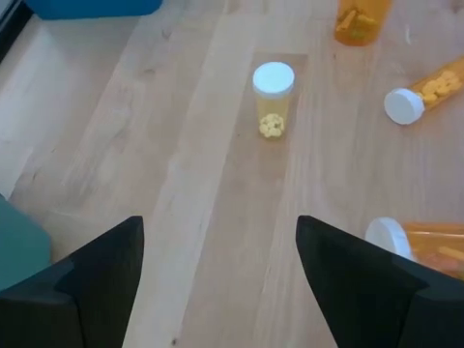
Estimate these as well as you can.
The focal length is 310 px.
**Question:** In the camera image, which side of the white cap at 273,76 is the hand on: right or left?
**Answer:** Left

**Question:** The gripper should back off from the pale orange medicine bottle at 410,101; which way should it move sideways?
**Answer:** Left

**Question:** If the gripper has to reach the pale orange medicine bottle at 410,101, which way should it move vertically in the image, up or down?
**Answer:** Up

